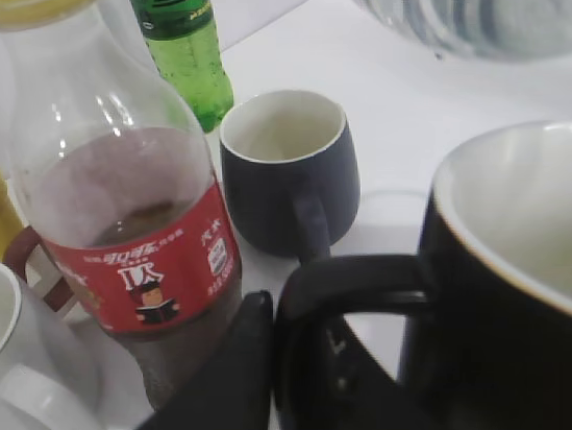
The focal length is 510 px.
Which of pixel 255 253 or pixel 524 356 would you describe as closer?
pixel 524 356

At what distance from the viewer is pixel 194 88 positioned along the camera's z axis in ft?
1.380

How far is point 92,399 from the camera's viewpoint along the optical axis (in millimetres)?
278

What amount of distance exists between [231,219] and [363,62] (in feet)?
0.804

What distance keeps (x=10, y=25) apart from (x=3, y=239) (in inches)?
10.33

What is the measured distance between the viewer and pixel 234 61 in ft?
1.742

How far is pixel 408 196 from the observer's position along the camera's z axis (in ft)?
1.191

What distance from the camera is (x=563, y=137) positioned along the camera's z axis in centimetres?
11.8

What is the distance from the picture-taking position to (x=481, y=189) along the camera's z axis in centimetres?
11.5

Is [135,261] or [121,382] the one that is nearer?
[135,261]

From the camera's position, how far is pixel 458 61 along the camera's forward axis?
47.3 centimetres

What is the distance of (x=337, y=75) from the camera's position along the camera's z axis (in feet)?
1.591

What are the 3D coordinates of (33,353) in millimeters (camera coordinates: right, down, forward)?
(-111, 61, 228)

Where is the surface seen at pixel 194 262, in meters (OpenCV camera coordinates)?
(-0.030, 0.016, 0.169)

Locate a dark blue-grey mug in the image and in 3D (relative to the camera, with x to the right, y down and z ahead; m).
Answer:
(289,176), at (0.002, -0.021, 0.285)

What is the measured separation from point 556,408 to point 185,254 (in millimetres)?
114

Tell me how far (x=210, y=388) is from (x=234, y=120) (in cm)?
26.5

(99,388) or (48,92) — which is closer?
(48,92)
